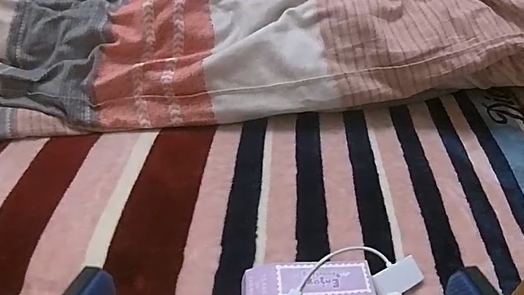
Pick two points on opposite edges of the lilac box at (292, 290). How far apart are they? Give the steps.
True span ≈ 10.8 cm
Endpoints: (241, 291), (373, 289)
Apparent span = √((373 − 241)² + (291 − 289)²) = 132 px
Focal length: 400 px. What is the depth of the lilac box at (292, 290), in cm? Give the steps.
Distance = focal length × true span ÷ apparent span = 400 × 10.8 ÷ 132 = 32.7 cm
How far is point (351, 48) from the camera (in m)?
0.502
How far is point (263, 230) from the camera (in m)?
0.378
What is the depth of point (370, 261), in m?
0.356
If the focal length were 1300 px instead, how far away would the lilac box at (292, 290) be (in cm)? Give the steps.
Distance = focal length × true span ÷ apparent span = 1300 × 10.8 ÷ 132 = 106.4 cm
